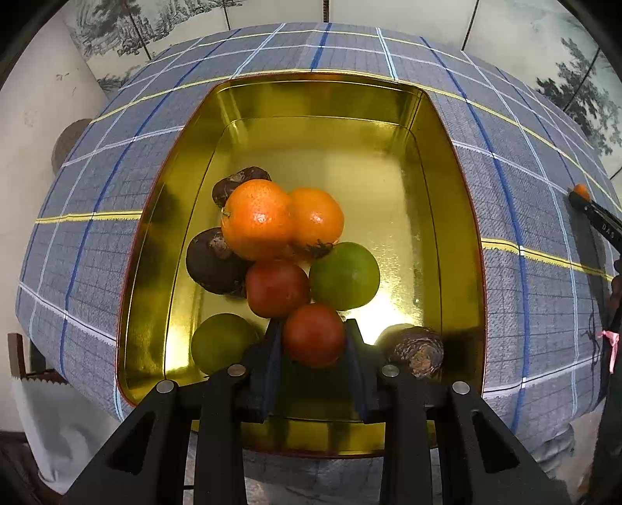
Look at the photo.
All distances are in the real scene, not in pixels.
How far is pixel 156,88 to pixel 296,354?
Roughly 434 millimetres in a straight line.
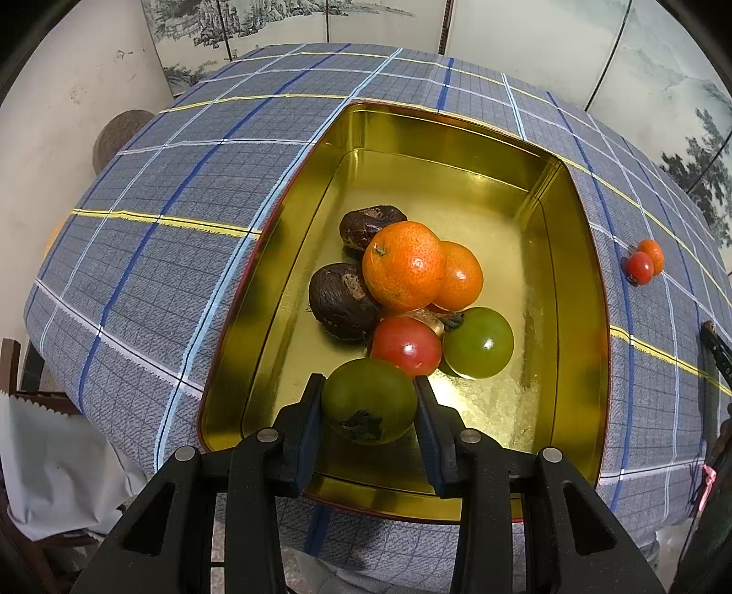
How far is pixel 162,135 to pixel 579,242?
Roughly 470 millimetres in a straight line.
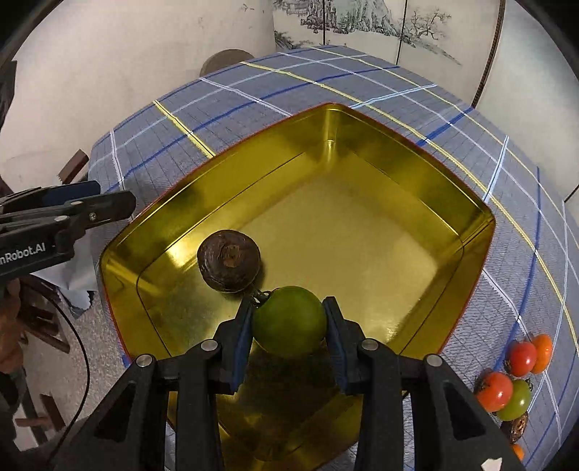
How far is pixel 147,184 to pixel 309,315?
Roughly 224 millimetres in a straight line.
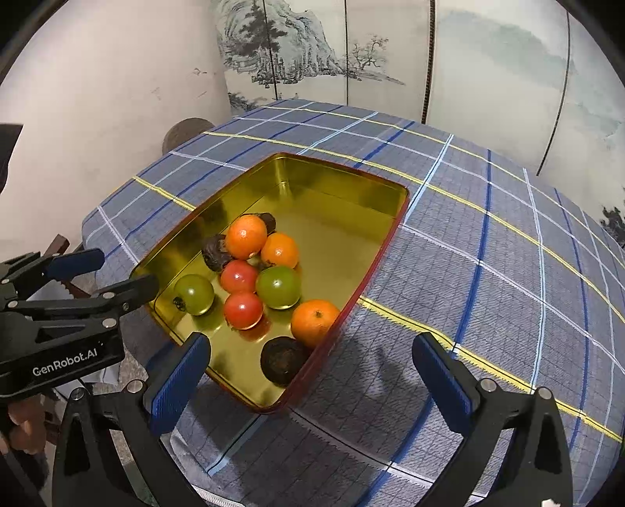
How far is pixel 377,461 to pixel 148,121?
Roughly 1843 millimetres in a straight line.
